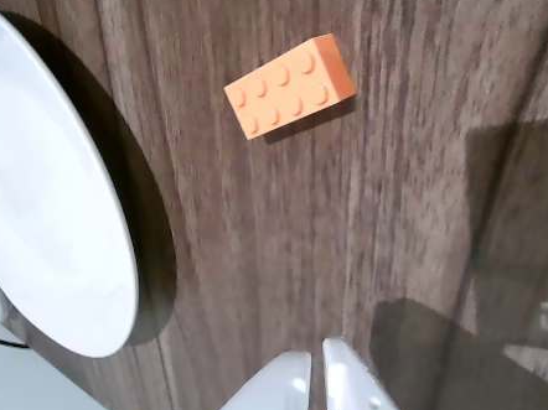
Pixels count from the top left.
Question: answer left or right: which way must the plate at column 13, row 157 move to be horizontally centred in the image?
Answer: right

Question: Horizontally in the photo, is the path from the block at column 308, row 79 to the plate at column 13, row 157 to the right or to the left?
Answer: left

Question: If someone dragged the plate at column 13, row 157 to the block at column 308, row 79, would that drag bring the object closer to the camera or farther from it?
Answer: closer

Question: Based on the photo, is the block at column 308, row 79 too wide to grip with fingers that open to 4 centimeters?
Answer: no

